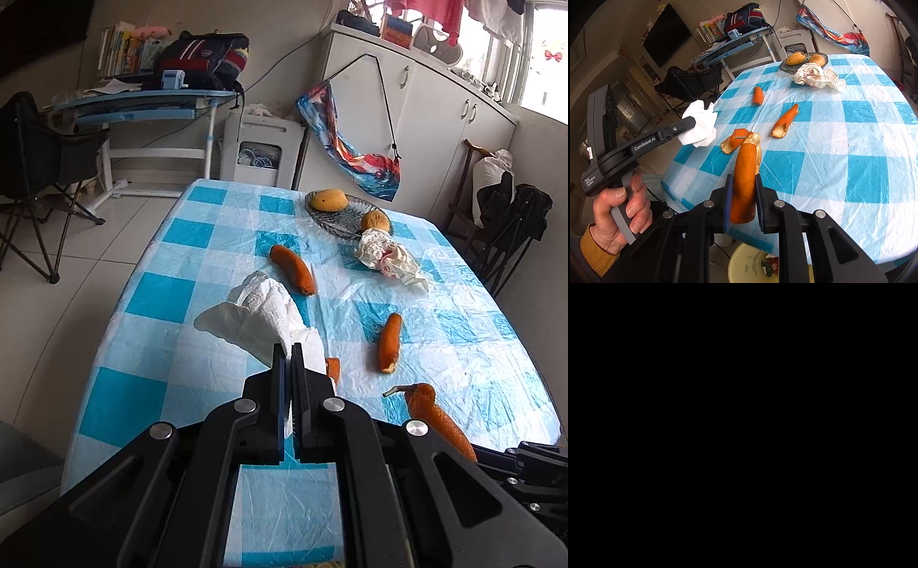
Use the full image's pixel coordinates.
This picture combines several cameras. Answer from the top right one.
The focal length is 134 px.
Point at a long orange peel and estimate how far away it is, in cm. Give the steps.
Pixel: (746, 172)
Edges: (733, 176), (755, 179)
Size in the image = √((755 − 733)² + (179 − 176)²) = 22 px
Physical size ≈ 1.9 cm
Distance = focal length × physical size / size in the image = 134 × 1.9 / 22 = 11.6 cm
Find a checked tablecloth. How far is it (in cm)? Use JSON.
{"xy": [852, 135], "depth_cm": 12.7}
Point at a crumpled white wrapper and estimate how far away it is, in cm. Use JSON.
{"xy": [818, 75], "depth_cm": 20.2}
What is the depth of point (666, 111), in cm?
306.1
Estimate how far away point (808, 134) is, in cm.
16.5
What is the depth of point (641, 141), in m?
0.102
